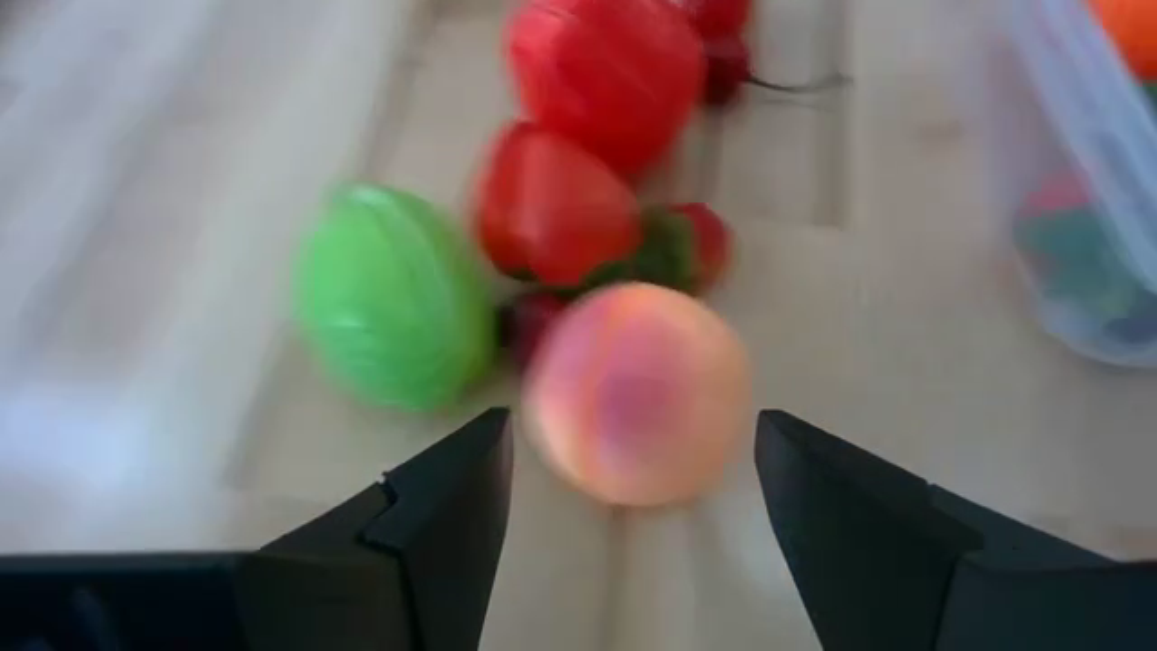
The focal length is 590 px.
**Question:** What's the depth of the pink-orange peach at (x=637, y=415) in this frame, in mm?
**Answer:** Approx. 128 mm.

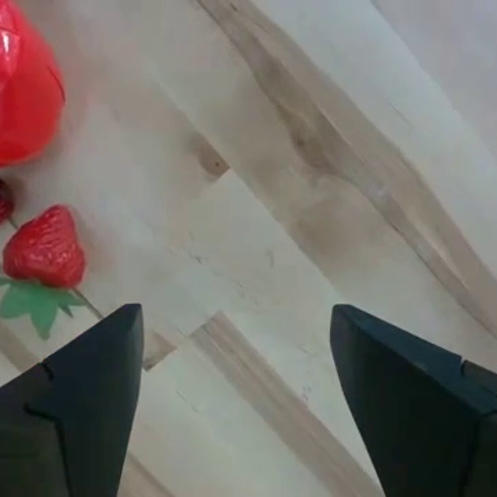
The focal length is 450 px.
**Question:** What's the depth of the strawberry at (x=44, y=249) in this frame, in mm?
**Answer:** Approx. 170 mm.

